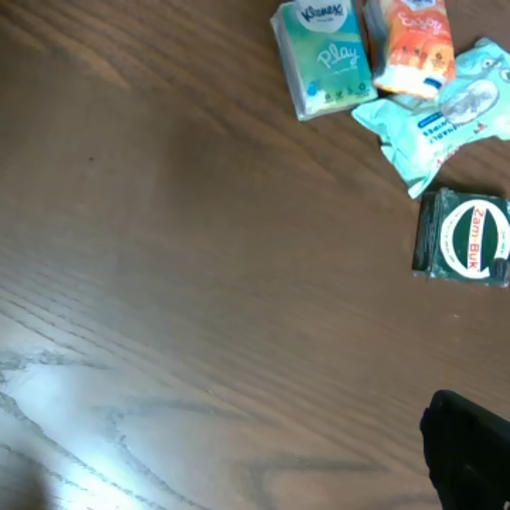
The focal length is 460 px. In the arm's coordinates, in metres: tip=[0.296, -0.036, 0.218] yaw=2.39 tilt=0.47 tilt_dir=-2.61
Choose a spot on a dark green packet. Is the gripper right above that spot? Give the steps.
Dark green packet: at (466, 221)
Spot straight below the gripper: (148, 300)
Offset right in the picture: about 0.221 m
Offset up in the picture: about 0.058 m
Picture right, in the arm's axes = (cos(yaw), sin(yaw)) = (cos(2.39), sin(2.39)) = (-0.731, 0.683)
Picture up, in the arm's axes = (-sin(yaw), cos(yaw)) = (-0.683, -0.731)
Move = offset right * picture right + offset up * picture up = 0.221 * (-0.731, 0.683) + 0.058 * (-0.683, -0.731) = (-0.201, 0.109) m
New position = tip + move = (0.296, -0.036) + (-0.201, 0.109) = (0.095, 0.073) m
Length of the move = sqrt((-0.201)^2 + 0.109^2) = 0.229 m
Lined up (within 0.02 m)? 0.229 >= 0.02, so no
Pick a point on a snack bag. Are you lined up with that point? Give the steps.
Snack bag: at (410, 33)
Spot straight below the gripper: (148, 300)
Offset right in the picture: about 0.159 m
Offset up in the picture: about 0.174 m
Picture right, in the arm's axes = (cos(yaw), sin(yaw)) = (cos(2.39), sin(2.39)) = (-0.731, 0.683)
Picture up, in the arm's axes = (-sin(yaw), cos(yaw)) = (-0.683, -0.731)
Move = offset right * picture right + offset up * picture up = 0.159 * (-0.731, 0.683) + 0.174 * (-0.683, -0.731) = (-0.235, -0.019) m
New position = tip + move = (0.296, -0.036) + (-0.235, -0.019) = (0.061, -0.055) m
Length of the move = sqrt((-0.235)^2 + (-0.019)^2) = 0.236 m
Lined up (within 0.02 m)? 0.236 >= 0.02, so no
